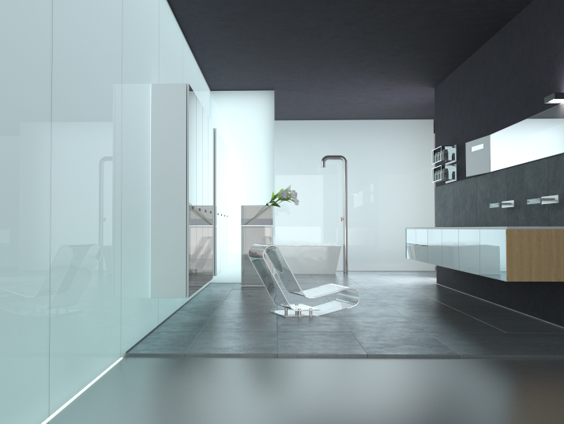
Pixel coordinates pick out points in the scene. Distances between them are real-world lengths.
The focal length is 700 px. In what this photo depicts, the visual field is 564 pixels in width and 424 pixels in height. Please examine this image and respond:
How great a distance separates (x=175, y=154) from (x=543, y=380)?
4.04m

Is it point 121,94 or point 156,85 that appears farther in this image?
point 156,85

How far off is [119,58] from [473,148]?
6.53 m

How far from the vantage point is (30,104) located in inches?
144

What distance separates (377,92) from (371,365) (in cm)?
926

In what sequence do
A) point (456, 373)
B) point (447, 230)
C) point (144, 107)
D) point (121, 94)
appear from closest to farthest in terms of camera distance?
point (456, 373) < point (121, 94) < point (144, 107) < point (447, 230)

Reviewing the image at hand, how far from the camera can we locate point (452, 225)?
1235 cm

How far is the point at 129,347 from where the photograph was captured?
6.17 meters

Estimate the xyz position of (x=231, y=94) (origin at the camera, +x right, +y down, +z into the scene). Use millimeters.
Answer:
(-1004, -2308, 13716)

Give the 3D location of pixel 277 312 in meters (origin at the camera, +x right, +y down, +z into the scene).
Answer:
(-0.06, 1.26, 8.85)

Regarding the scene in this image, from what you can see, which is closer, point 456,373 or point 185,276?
point 456,373

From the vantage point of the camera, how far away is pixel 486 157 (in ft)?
33.6

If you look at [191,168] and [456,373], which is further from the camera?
[191,168]

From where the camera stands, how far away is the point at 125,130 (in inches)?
235

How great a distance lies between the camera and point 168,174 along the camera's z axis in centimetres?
719

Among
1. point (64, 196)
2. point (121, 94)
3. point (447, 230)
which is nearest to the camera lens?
point (64, 196)

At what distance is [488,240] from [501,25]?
3360 mm

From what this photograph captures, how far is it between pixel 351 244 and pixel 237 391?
42.6ft

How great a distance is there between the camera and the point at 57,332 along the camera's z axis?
4.11m

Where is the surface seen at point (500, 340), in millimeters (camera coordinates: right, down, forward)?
(2078, 1223, 6792)

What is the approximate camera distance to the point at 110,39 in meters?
5.46

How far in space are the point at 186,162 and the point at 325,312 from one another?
274 cm

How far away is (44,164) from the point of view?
3.88m
